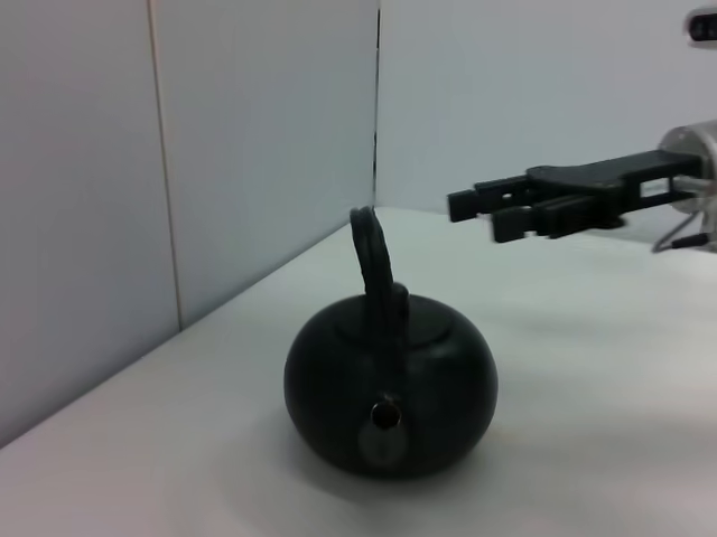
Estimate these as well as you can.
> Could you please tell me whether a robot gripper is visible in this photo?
Yes, it is.
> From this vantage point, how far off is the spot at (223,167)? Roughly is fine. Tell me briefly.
60 cm, roughly.
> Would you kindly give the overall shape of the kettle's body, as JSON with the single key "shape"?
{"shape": "rounded, like a slightly squashed sphere"}
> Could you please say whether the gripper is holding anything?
No, it's empty.
